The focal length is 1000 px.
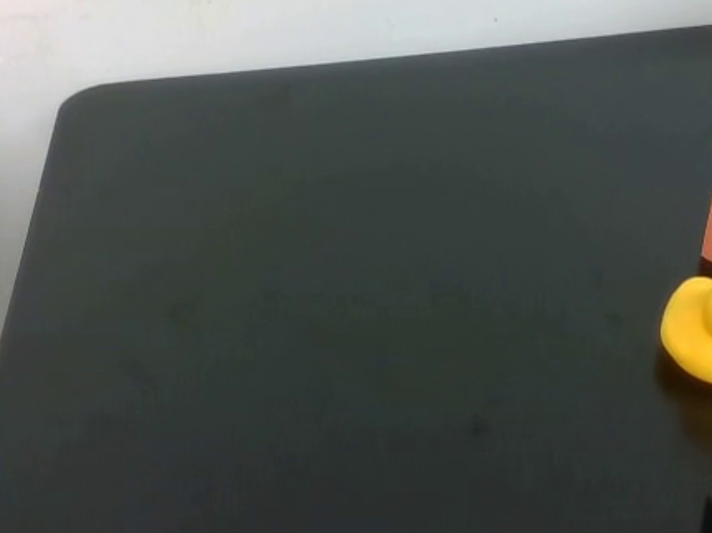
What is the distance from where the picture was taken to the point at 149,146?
0.64 m

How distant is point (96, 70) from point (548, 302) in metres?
0.38

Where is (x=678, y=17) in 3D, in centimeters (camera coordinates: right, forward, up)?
(23.5, 73.8, 18.2)

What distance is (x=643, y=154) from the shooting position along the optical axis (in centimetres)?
60.4

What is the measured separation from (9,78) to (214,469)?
0.40 metres

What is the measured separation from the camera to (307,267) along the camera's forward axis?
532 millimetres

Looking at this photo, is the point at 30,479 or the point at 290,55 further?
the point at 290,55

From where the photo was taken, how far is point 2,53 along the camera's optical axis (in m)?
0.69

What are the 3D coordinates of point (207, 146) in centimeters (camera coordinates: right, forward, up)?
(-9.2, 63.8, 7.5)

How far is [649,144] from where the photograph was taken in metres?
0.61

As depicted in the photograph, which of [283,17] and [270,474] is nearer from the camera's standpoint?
[270,474]

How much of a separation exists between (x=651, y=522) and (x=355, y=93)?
38.5 centimetres

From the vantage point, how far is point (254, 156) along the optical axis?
626 millimetres

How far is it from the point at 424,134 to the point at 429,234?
109 mm

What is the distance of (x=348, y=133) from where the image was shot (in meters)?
0.64

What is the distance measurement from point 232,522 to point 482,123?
13.31 inches

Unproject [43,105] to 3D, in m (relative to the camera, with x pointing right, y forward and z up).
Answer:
(-0.217, 0.720, 0.112)

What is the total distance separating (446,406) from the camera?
44.4cm

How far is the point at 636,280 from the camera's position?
0.51 meters

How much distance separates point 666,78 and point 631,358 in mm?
286

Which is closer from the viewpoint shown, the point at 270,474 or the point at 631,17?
the point at 270,474
